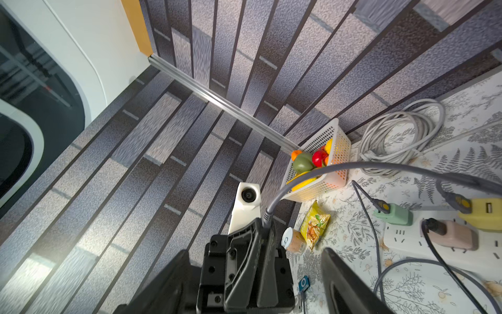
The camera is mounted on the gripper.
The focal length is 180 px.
How far past the fingertips, in the pointing direction, is the white power strip at (408,243)? Answer in a sentence. Depth-wise, along the approach, the white power strip at (408,243) lies in front of the fingers by 158 mm.
What left-right shift would put the TCP in line with the white power strip at (408,243)? Answer in a sentence. The lateral move that lines the hand up with the white power strip at (408,243) is 277 mm right.
